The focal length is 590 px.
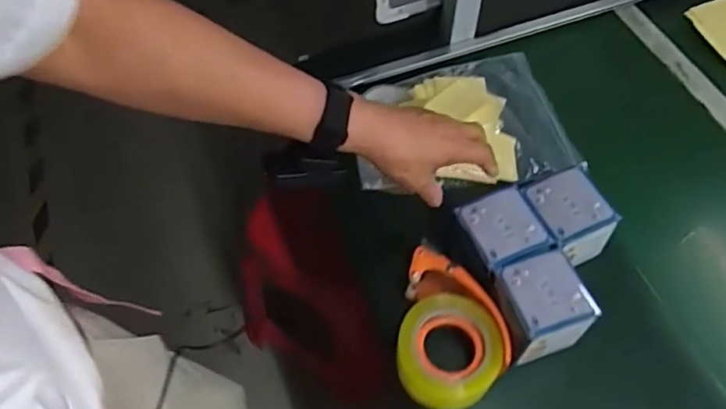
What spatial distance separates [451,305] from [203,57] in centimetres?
38.0

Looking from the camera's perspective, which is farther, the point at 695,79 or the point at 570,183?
the point at 695,79

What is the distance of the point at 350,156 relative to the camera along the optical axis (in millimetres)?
513

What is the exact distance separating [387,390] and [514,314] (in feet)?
2.14

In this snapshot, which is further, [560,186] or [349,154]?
[560,186]

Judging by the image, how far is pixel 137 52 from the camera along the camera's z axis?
39.2cm

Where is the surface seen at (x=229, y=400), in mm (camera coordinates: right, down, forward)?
(-155, 227, 683)

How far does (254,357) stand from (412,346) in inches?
34.47

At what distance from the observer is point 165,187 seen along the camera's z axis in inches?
39.83

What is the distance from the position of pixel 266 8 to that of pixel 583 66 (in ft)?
1.92

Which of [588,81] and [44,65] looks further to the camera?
[588,81]

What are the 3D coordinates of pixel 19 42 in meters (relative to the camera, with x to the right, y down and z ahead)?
(-0.175, -0.082, 0.300)

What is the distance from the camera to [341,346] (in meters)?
1.19

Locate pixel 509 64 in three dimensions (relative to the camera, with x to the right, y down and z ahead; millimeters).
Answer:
(231, -221, 928)

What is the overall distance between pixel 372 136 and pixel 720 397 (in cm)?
47.9

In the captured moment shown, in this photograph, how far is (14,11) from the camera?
0.939 ft

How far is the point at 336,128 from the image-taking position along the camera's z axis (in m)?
0.48

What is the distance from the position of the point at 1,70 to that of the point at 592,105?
3.262 ft

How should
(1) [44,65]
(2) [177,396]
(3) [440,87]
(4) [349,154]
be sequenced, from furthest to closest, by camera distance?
1. (3) [440,87]
2. (2) [177,396]
3. (4) [349,154]
4. (1) [44,65]

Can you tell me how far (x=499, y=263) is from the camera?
0.62 m

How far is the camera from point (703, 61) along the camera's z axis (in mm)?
988

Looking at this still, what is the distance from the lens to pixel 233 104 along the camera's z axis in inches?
17.29

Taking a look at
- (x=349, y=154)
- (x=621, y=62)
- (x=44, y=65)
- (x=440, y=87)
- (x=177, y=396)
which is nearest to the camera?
(x=44, y=65)
